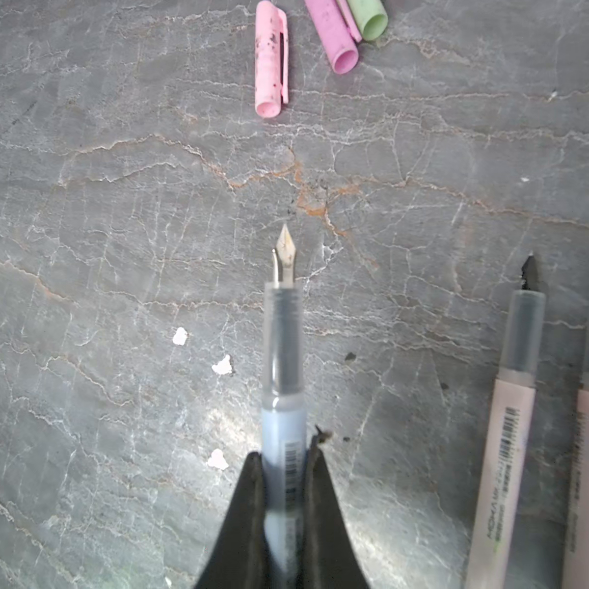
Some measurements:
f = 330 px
Can you tell me the distance from the gripper's fingers to the light-blue pen at <279, 440>? (in mm)
~18 mm.
How far does the TCP still need to travel forward to reach the level of the pale pink pen at <272, 56>? (in mm)
~141 mm.
how far sideways is the pale pink pen at <272, 56> from the tool tip
(in mm)
5 mm to the left.
